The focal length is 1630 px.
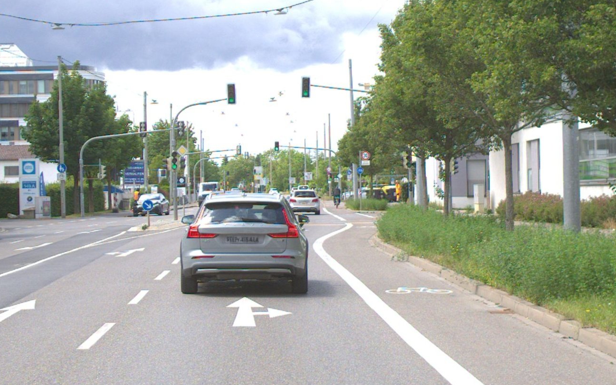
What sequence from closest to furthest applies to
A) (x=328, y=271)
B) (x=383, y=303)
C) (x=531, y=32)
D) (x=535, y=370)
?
1. (x=535, y=370)
2. (x=383, y=303)
3. (x=531, y=32)
4. (x=328, y=271)

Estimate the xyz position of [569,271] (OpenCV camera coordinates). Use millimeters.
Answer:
(3165, 957, 19785)

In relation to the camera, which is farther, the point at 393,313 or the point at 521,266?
the point at 521,266

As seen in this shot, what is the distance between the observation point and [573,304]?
1826 cm

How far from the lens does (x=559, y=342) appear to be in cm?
1552

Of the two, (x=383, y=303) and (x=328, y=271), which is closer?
(x=383, y=303)

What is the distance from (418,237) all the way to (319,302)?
1771cm

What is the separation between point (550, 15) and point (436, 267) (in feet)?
25.9

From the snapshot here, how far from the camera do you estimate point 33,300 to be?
69.6 feet

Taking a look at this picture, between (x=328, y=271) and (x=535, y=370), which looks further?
(x=328, y=271)

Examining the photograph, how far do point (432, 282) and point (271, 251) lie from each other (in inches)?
134

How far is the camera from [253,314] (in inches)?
736

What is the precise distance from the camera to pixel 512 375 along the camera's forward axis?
12.8 meters

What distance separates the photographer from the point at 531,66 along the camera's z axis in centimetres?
2262

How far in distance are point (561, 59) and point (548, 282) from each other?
3.71m

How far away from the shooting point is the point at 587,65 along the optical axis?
22.3 meters

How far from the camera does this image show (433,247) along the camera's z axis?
110 feet

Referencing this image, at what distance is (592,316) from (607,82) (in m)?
6.92

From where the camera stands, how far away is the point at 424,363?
13800mm

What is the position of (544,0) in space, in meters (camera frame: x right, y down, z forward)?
(3.18, -2.58, 22.11)

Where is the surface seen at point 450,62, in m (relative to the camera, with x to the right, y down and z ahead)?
(2.91, -2.64, 33.30)

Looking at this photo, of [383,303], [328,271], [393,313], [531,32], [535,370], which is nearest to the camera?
[535,370]

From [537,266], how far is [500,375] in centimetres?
693
